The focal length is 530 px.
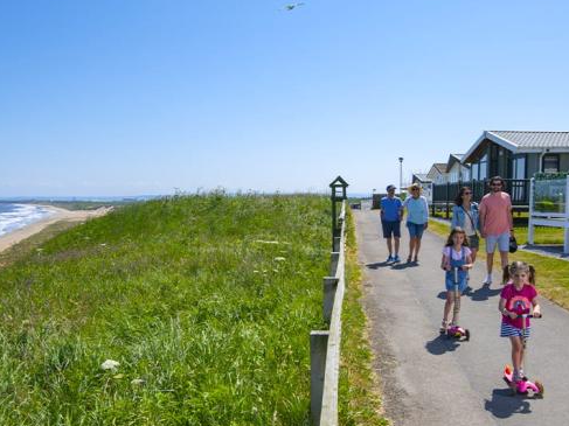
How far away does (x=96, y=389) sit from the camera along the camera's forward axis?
588cm

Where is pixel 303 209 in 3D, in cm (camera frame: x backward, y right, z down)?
(-2692, 96, -16)

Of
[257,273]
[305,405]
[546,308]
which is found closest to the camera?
[305,405]

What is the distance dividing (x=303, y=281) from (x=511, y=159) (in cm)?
2164

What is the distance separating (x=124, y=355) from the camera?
6731 millimetres

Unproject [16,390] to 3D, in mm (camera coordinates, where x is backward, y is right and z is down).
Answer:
(-5768, -2882, 1919)

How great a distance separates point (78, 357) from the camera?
6632 mm

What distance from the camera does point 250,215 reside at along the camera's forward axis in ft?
78.9

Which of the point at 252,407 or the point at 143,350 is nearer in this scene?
the point at 252,407

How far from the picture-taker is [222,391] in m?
5.26

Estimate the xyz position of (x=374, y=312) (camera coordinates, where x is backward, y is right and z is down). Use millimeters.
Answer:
(-8893, 1515, 1673)

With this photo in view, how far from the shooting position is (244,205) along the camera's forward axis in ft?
87.5

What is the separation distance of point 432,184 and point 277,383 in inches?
1211

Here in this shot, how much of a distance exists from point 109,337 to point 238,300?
7.82ft

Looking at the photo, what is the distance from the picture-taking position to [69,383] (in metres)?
6.02

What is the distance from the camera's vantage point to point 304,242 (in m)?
16.3

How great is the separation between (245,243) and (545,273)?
28.5 ft

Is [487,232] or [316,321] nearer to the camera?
[316,321]

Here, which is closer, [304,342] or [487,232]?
[304,342]

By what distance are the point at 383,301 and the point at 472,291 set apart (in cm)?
185

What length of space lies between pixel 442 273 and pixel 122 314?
23.5ft

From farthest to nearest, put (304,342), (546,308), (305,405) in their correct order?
(546,308), (304,342), (305,405)

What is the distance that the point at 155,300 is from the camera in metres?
9.87
